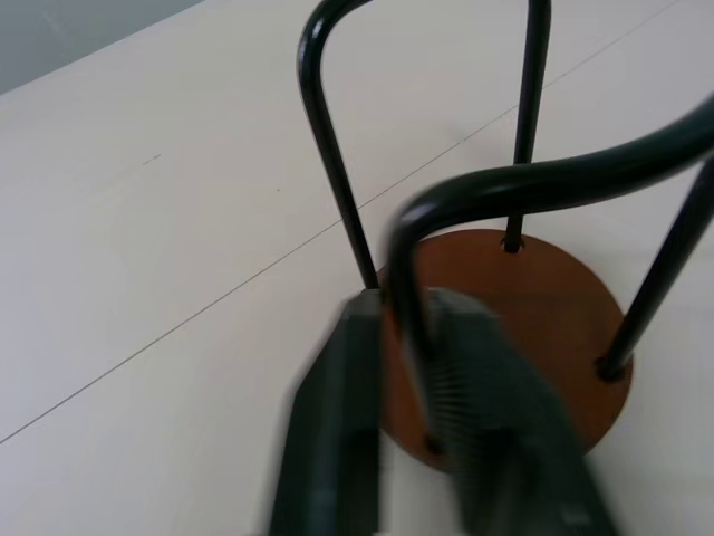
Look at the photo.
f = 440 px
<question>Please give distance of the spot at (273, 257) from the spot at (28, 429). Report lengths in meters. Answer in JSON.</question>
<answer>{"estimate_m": 0.145}</answer>
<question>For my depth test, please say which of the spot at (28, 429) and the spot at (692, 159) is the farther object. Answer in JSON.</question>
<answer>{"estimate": "spot at (28, 429)"}</answer>
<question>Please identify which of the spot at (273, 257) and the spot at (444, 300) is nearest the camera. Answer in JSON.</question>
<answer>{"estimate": "spot at (444, 300)"}</answer>
